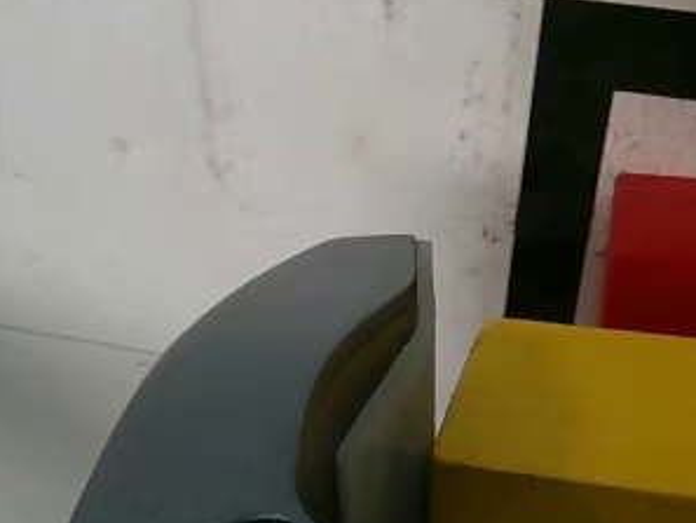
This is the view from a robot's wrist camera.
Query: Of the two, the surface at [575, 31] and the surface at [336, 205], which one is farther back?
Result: the surface at [336, 205]
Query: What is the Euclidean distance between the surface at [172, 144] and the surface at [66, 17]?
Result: 1.5 inches
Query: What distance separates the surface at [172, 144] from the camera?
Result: 9.3 inches
